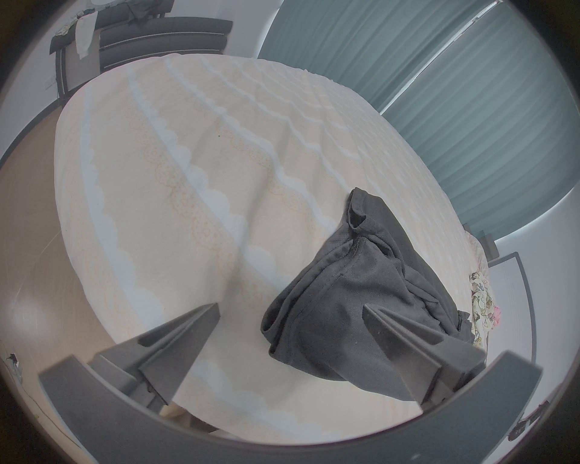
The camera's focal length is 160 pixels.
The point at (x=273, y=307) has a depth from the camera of 9.7 centimeters.
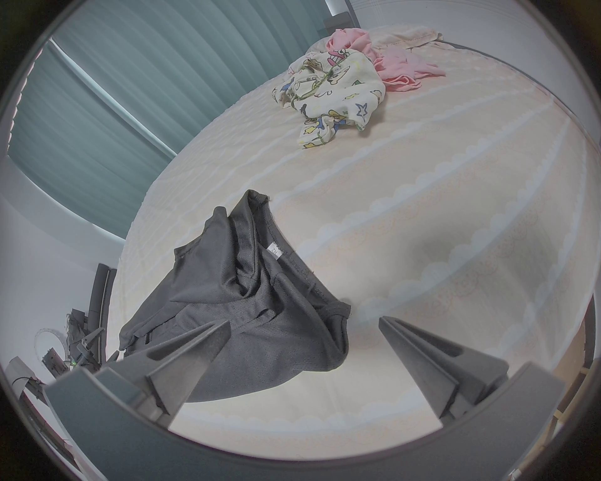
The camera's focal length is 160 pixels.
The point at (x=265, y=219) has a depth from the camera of 19.5 centimeters.
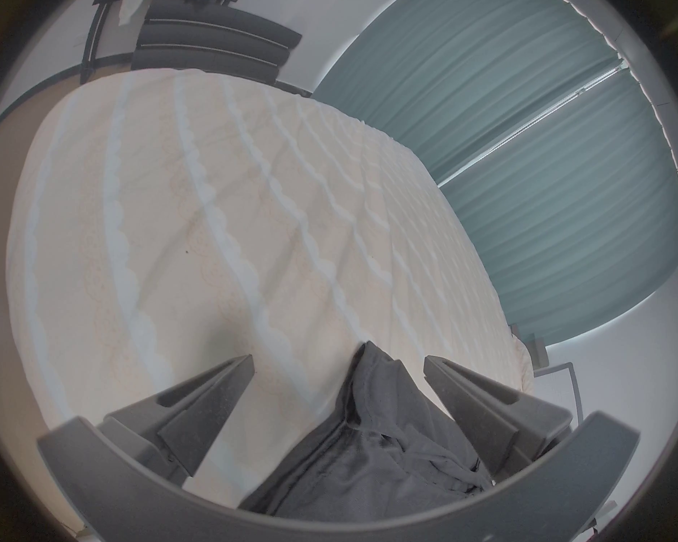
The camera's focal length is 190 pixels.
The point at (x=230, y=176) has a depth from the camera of 15.5 centimeters.
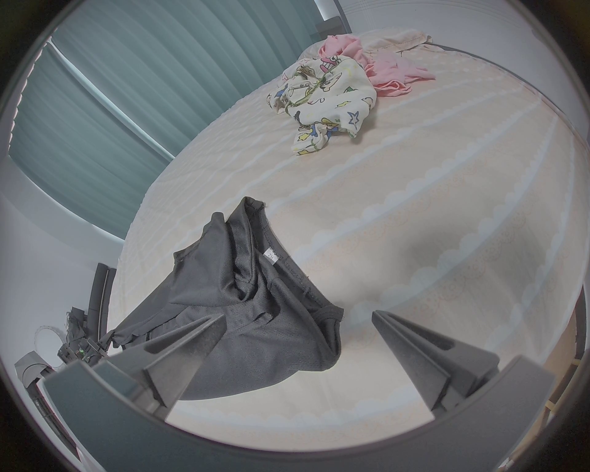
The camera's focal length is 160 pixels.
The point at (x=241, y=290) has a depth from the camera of 15.2 centimeters.
